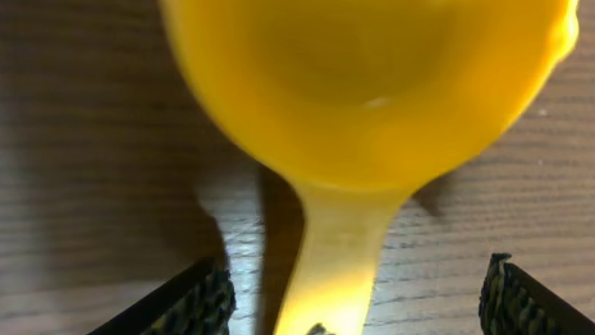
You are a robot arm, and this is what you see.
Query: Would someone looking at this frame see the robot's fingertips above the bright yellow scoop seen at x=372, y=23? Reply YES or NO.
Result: NO
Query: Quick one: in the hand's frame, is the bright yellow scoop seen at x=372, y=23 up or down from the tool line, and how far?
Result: up by 0.056 meters
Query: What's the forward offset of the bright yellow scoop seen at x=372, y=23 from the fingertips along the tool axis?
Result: 0.019 meters
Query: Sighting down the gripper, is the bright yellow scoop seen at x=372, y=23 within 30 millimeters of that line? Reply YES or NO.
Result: NO
